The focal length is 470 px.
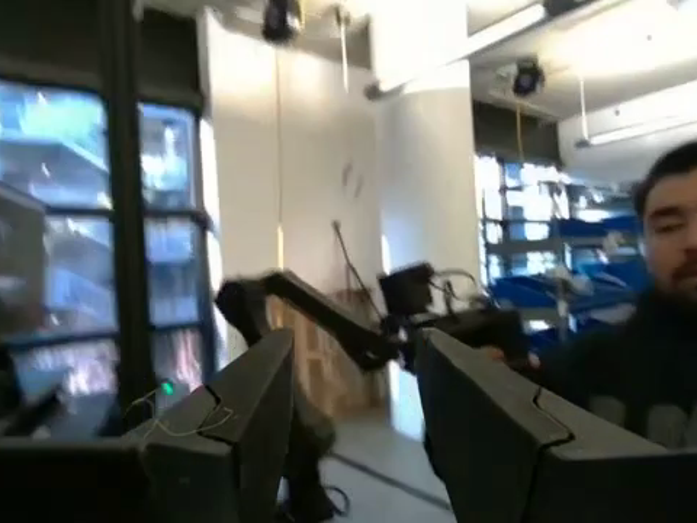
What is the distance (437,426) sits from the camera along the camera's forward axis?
0.09m

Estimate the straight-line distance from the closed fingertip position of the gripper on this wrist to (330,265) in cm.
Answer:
347.4

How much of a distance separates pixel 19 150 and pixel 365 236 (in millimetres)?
2390

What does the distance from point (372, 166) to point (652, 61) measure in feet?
8.95

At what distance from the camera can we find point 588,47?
14.010 feet

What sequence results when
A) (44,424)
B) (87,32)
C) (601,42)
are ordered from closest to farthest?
1. (44,424)
2. (87,32)
3. (601,42)

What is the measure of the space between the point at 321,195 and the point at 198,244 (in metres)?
0.98

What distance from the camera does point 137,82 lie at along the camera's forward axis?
56.7 centimetres

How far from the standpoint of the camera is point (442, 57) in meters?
3.04

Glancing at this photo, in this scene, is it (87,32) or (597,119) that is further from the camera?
(597,119)

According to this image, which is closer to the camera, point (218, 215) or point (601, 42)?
point (218, 215)

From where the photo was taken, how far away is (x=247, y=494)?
0.06m

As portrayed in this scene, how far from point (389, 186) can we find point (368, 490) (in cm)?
192.0

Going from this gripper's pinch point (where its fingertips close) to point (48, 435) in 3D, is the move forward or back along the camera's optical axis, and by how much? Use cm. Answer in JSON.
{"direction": "forward", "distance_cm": 81.0}

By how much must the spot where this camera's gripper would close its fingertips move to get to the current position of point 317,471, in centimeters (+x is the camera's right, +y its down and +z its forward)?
(-5.2, 31.0, 62.2)

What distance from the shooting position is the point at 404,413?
141.30 inches

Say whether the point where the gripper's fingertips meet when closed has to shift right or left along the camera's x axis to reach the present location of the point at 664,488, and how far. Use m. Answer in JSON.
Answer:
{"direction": "right", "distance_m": 0.026}

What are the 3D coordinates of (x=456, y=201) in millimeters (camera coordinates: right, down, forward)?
(681, -385, 3077)

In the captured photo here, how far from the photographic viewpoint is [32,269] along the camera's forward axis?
118.9 centimetres

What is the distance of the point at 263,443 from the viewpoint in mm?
71

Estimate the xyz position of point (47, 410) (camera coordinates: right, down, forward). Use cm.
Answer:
(-73.6, 36.3, 107.9)

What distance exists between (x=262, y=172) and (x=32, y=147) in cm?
143.5

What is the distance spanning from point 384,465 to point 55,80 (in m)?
3.12

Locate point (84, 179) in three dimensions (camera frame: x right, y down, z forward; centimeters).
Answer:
(-171.6, -53.4, 291.5)

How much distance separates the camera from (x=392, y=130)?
324.8 centimetres

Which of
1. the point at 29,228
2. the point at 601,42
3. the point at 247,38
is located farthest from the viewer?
the point at 601,42
